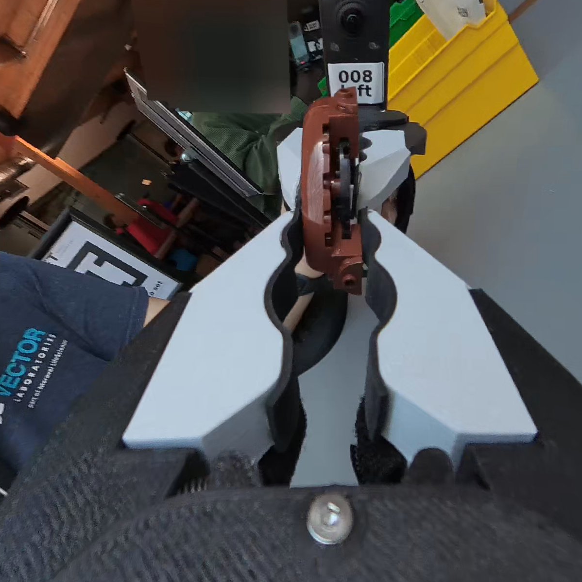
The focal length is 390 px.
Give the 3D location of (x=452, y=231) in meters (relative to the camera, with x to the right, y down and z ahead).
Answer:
(0.155, -0.057, 0.349)

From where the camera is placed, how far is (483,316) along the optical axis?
8.3 cm

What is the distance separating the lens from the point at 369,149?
19.0 cm

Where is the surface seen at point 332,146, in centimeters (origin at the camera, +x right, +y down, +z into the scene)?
(1.4, -4.7, 12.2)

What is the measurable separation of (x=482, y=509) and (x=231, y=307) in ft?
0.20

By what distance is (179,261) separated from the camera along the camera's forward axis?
13.865ft

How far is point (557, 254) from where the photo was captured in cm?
24.3

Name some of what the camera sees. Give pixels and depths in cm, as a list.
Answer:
- yellow bin [461, 67]: 36.0 cm

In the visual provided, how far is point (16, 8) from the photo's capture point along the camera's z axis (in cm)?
461.8

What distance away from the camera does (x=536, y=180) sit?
0.959ft

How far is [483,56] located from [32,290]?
1.693 feet

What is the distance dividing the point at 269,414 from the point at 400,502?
0.091 ft

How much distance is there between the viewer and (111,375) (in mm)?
81

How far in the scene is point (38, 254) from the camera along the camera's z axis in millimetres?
905
